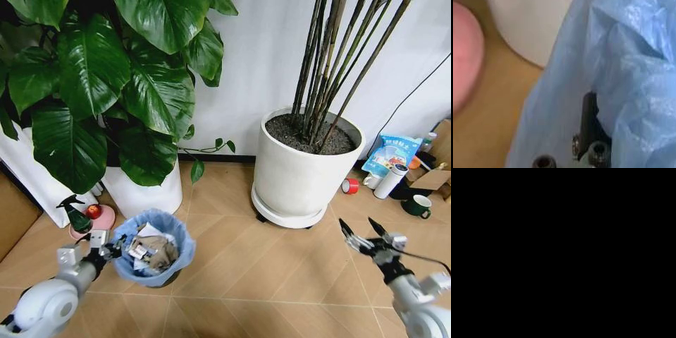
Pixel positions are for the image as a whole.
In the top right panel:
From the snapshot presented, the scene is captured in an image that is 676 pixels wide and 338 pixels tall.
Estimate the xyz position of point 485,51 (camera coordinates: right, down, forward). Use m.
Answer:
(-0.143, -0.046, 0.539)

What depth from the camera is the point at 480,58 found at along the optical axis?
19.89 inches

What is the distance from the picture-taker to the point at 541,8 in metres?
0.414

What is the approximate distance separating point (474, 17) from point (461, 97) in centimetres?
12.2

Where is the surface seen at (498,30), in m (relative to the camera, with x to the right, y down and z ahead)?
(-0.118, -0.074, 0.537)

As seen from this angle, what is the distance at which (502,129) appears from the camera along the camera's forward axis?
1.531ft

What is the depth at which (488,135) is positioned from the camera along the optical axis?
463 mm

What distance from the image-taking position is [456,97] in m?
0.475

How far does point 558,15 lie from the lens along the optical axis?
16.31 inches

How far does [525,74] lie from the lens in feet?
1.675

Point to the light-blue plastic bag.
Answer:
(649, 136)

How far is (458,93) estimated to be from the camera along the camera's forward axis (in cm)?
47.9
